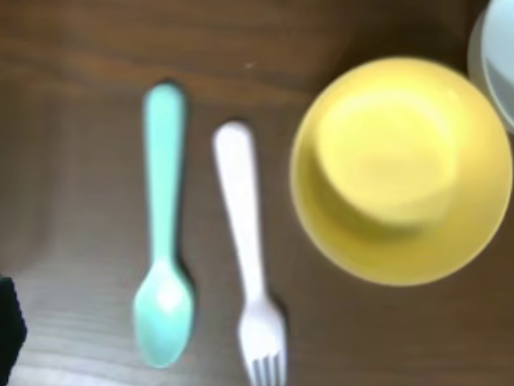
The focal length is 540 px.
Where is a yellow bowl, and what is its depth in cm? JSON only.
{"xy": [399, 154], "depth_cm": 33.1}
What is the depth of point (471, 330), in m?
0.331
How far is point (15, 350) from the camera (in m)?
0.093
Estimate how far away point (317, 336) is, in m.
0.325
